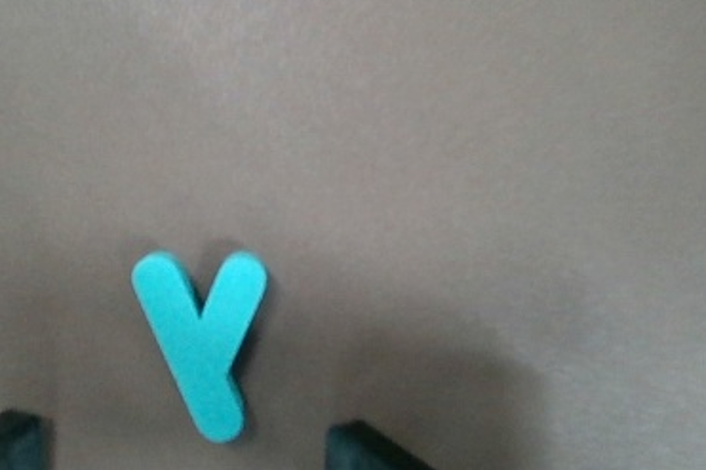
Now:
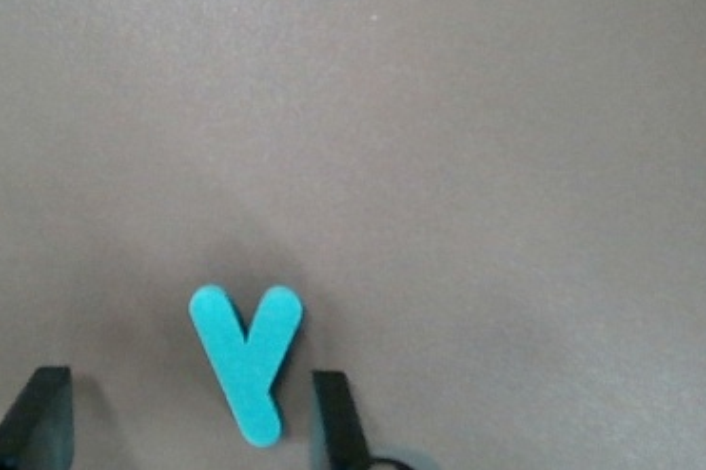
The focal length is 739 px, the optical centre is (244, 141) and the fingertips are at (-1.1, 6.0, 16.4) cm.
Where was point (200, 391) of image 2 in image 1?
[145, 376]
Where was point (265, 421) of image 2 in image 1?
[223, 410]
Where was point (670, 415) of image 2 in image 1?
out of view
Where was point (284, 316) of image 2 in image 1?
[246, 287]
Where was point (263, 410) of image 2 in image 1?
[221, 397]
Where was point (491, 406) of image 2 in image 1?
[495, 391]
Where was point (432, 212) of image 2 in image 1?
[423, 161]
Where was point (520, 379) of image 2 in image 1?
[529, 359]
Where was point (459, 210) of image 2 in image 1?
[455, 159]
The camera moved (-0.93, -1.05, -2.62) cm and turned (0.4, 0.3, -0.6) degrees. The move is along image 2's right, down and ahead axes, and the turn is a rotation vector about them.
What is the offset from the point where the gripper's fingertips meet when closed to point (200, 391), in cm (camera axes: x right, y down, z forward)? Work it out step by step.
In image 1: (145, 376)
Lens distortion: small
With the camera's turn undone = (145, 376) rotated by (-0.4, -0.3, 0.6) degrees = (138, 381)
Disparity in x = 138 - 200 = -62 px
Pixels from centre = 138 - 244 = -106 px
Depth = (focal length * move right - pixels from centre * move ahead) / disparity = (739 * (-0.93) - (-106) * (-2.62)) / (-62) = (-687.27 - 277.72) / (-62) = -964.99 / (-62) = 15.6 cm
Right of the camera = (x - centre x) * depth / focal length = (200 - 244) * 15.6 / 739 = -0.9 cm
Down from the camera = (y - centre y) * depth / focal length = (391 - 141) * 15.6 / 739 = 5.3 cm
Offset = (right, down, depth) - fingertips = (-0.9, 5.3, 15.6) - (-1.1, 6.0, 16.4) = (0.2, -0.7, -0.8) cm
Between the fingers? yes
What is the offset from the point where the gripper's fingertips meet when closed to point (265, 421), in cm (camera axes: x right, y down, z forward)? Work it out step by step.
In image 1: (223, 410)
Lens distortion: small
With the camera's turn undone = (223, 410) rotated by (-0.4, -0.3, 0.6) degrees = (216, 416)
Disparity in x = 216 - 265 = -49 px
Pixels from centre = 216 - 244 = -28 px
Depth = (focal length * move right - pixels from centre * move ahead) / disparity = (739 * (-0.93) - (-28) * (-2.62)) / (-49) = (-687.27 - 73.36) / (-49) = -760.63 / (-49) = 15.5 cm
Right of the camera = (x - centre x) * depth / focal length = (265 - 244) * 15.5 / 739 = 0.4 cm
Down from the camera = (y - centre y) * depth / focal length = (421 - 141) * 15.5 / 739 = 5.9 cm
Offset = (right, down, depth) - fingertips = (0.4, 5.9, 15.5) - (-1.1, 6.0, 16.4) = (1.5, -0.1, -0.9) cm
Between the fingers? yes
